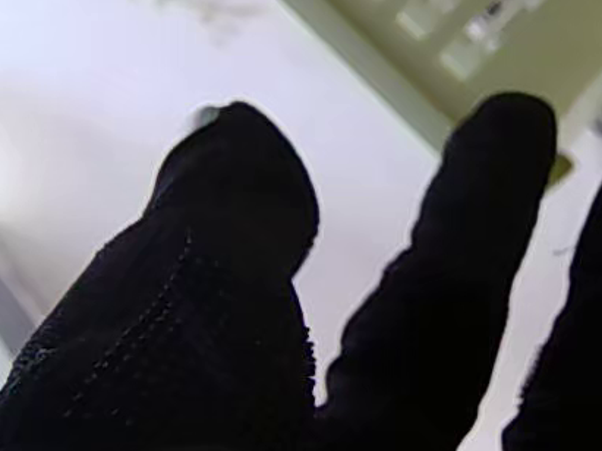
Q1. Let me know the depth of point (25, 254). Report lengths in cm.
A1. 95.6 cm.

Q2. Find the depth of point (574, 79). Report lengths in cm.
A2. 25.8 cm.

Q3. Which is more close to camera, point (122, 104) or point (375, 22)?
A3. Point (375, 22).

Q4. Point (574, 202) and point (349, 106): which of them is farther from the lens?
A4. Point (349, 106).

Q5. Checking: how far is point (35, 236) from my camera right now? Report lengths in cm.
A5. 95.2 cm.

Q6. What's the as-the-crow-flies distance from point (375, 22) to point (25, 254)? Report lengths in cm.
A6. 75.9 cm.

